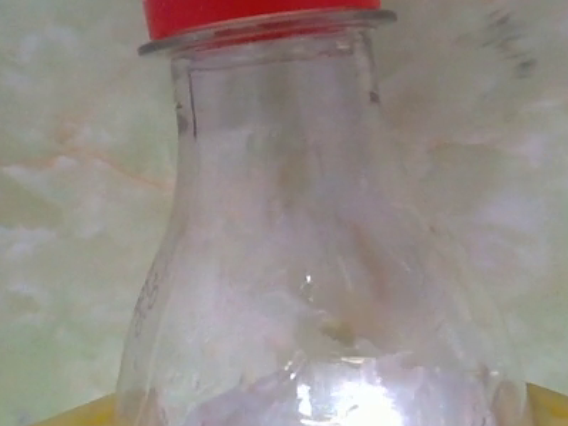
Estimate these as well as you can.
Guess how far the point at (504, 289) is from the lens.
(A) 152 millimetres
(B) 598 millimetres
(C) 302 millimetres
A

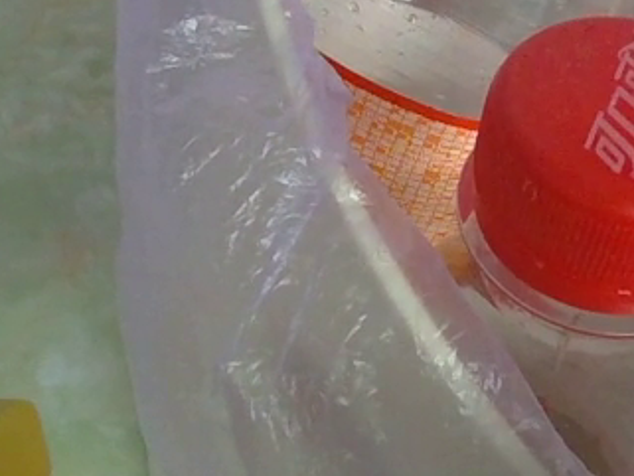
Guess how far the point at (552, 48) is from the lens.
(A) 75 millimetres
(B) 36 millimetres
A

